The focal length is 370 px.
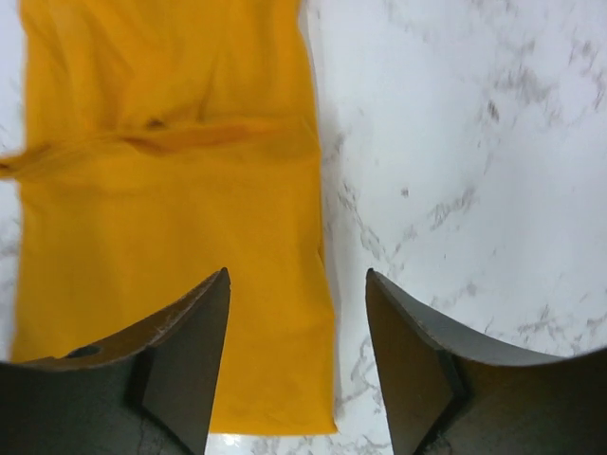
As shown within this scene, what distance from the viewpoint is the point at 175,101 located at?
0.244 meters

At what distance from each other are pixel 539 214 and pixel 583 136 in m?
0.059

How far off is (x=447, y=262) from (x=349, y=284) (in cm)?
6.6

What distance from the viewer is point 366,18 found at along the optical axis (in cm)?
25.8

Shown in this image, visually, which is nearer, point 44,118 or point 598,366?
point 598,366

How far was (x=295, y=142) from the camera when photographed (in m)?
0.244

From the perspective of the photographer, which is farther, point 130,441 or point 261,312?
point 261,312

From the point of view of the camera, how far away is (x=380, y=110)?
0.253m

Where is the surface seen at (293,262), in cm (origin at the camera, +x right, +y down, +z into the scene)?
(-0.5, 2.2, 24.1)

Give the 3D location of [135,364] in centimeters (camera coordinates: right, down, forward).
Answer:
(-2.9, 2.4, 6.5)

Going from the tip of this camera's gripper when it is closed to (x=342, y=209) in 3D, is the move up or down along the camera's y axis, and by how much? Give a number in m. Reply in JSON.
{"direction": "up", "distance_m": 0.034}

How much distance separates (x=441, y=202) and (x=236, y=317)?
0.155m

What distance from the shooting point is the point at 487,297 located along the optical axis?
0.791 ft

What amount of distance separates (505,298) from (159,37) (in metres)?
0.289

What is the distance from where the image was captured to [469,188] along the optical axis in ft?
0.806

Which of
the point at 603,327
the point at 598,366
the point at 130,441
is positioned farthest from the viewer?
the point at 603,327

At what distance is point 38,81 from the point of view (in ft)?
0.863

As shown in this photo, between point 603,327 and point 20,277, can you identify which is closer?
point 603,327

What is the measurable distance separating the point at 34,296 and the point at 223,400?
153 mm

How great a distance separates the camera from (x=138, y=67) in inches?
9.92

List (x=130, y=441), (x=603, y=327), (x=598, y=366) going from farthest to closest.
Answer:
(x=603, y=327), (x=130, y=441), (x=598, y=366)

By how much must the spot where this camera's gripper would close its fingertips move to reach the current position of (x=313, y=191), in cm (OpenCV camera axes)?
(1.0, -4.5, 9.5)

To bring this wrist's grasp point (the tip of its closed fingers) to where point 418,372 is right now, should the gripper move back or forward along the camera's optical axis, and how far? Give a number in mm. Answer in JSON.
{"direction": "back", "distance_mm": 66}

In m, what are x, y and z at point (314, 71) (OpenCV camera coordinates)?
(0.009, -0.110, 0.258)

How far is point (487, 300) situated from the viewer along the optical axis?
0.790 feet

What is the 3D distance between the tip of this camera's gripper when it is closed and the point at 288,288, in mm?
93

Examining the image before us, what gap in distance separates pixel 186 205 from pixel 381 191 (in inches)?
5.13
